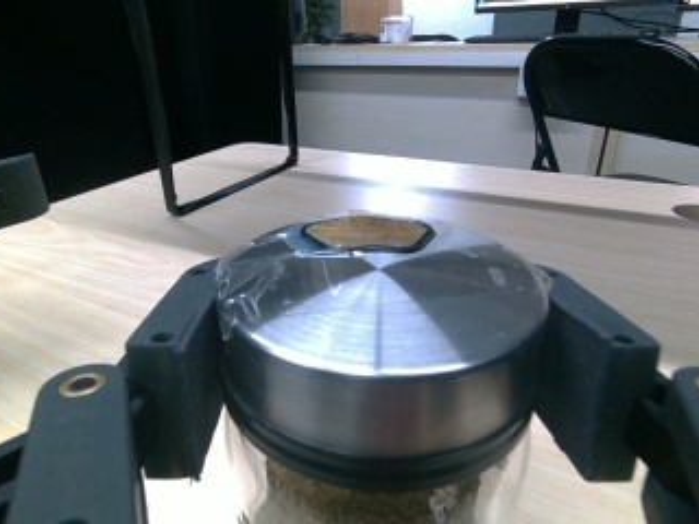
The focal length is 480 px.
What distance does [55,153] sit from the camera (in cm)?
127.0

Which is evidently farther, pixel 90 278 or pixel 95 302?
pixel 90 278

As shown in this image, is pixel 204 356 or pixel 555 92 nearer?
pixel 204 356

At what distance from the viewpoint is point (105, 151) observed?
1411 mm

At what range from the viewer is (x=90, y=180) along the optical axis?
1.379m

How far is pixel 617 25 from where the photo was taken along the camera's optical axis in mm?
1614

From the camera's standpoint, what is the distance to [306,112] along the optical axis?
182.6 cm

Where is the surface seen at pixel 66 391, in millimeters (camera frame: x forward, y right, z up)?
(64, -39, -18)

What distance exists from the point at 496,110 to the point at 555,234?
1.206 metres

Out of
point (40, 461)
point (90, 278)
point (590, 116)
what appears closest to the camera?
point (40, 461)

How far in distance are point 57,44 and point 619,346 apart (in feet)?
5.053

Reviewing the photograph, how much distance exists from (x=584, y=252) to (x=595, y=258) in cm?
1.2

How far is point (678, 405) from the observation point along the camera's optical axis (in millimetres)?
65

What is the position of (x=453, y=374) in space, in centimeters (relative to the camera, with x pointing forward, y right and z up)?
(6.8, 1.4, -1.6)

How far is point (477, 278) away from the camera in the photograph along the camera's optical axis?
0.298 feet

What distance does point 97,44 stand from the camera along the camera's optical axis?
1.339m

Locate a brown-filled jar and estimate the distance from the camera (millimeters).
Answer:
(381, 328), 75 millimeters

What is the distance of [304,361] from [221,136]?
1.669m
